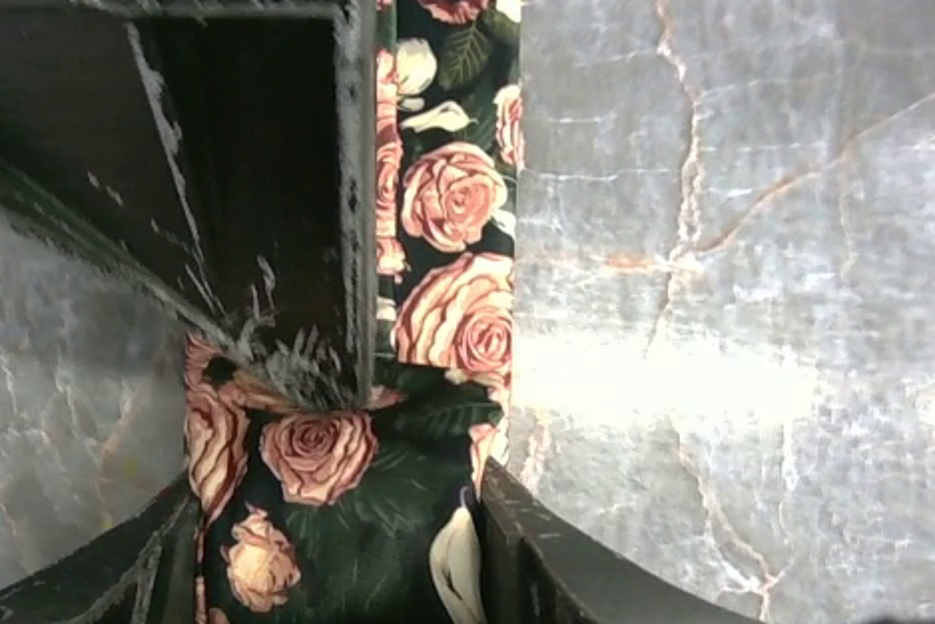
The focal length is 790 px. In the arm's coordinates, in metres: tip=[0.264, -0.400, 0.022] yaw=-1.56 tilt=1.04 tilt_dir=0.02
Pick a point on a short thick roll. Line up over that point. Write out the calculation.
Short thick roll: at (323, 577)
Where the gripper would land: (347, 469)
Error right in the picture ≈ -0.003 m
Error up in the picture ≈ -0.017 m
Picture right, in the arm's axes = (cos(yaw), sin(yaw)) = (cos(-1.56), sin(-1.56)) = (0.011, -1.000)
Picture up, in the arm's axes = (-sin(yaw), cos(yaw)) = (1.000, 0.011)
Move = error right × picture right + error up × picture up = -0.003 × (0.011, -1.000) + (-0.017) × (1.000, 0.011) = (-0.017, 0.003) m
Target = tip + move = (0.264, -0.400) + (-0.017, 0.003) = (0.247, -0.397) m
Distance to move = √((-0.017)² + 0.003²) = 0.017 m
Lined up to begin with (within 0.02 m)? 0.017 < 0.02, so yes
